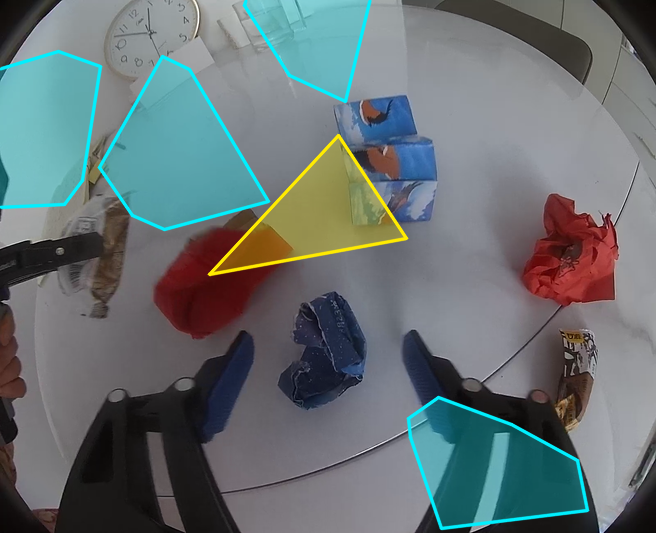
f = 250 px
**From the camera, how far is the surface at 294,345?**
Depth: 13.8 centimetres.

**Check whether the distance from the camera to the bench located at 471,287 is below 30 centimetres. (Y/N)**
Y

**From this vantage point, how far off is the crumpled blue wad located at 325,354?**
Estimated at 10.4 centimetres.

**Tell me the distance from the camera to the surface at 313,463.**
The camera is 11.1 centimetres from the surface at 313,463.

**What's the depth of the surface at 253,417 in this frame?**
The surface at 253,417 sits about 12.7 centimetres away.

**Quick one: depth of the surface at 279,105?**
Estimated at 22.7 centimetres.

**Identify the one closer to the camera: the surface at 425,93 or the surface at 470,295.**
The surface at 470,295 is nearer the lens.

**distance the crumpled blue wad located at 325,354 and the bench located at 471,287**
Somewhere around 8.9 centimetres.

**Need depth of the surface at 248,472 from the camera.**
Its depth is about 11.4 centimetres.

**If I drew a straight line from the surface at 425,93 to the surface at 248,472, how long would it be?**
About 34.3 centimetres, straight-line.

